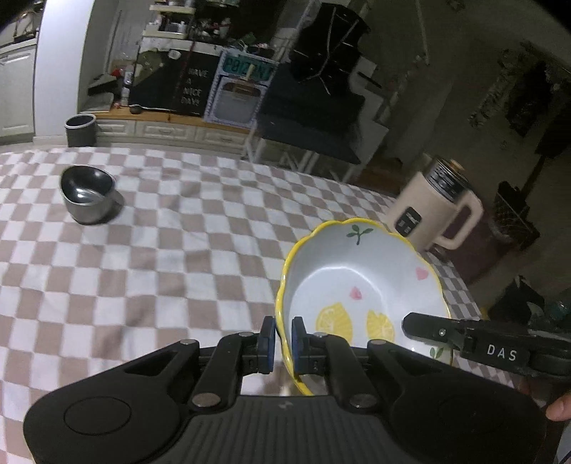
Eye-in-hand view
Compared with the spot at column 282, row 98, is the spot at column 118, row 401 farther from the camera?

Nope

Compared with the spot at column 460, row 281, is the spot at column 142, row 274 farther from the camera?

Nope

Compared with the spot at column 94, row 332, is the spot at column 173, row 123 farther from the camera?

Yep

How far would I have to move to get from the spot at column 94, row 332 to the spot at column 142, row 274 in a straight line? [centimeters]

10.0 cm

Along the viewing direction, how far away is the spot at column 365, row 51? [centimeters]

150.3 cm

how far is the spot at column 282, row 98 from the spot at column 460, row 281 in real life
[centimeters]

169.1 cm

